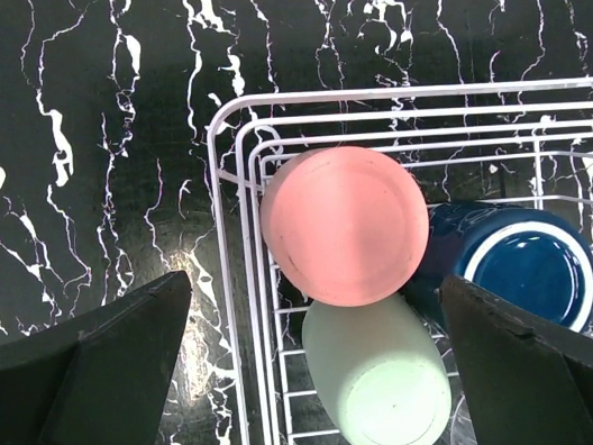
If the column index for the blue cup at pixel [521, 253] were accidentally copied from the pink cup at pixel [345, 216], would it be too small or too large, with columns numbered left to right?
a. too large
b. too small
b
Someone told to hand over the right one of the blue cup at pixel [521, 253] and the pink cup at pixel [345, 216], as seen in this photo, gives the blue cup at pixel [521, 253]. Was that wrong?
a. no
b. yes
a
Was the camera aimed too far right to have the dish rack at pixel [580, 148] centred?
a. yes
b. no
b
